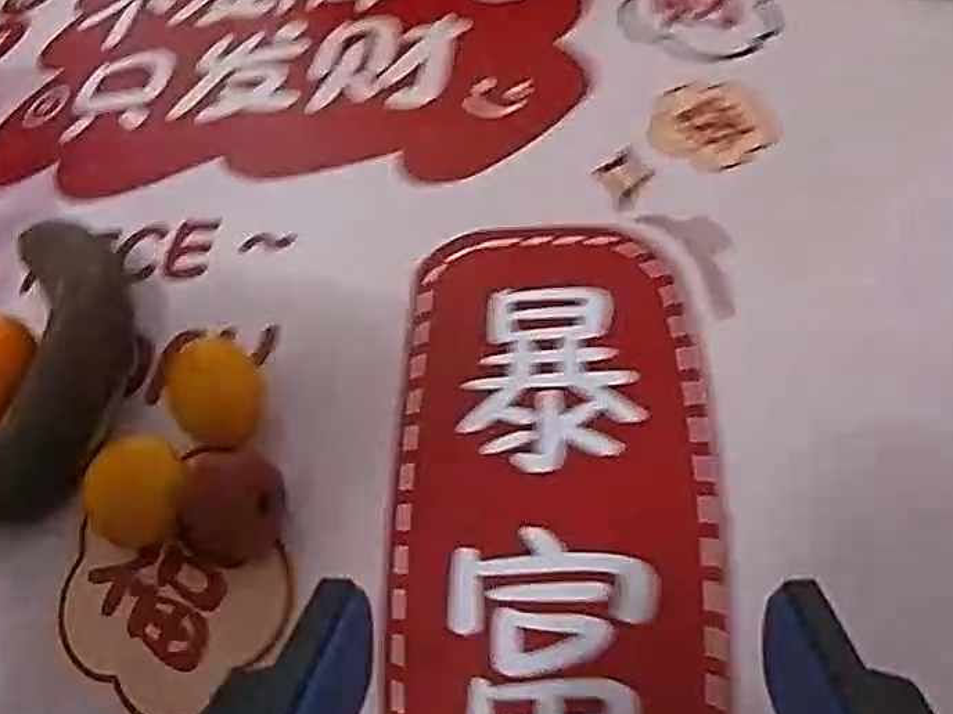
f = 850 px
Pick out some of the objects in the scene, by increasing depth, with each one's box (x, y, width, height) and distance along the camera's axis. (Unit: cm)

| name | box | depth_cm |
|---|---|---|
| orange fruit | [82, 436, 104, 115] | 21.7 |
| orange fruit | [166, 335, 99, 113] | 24.0 |

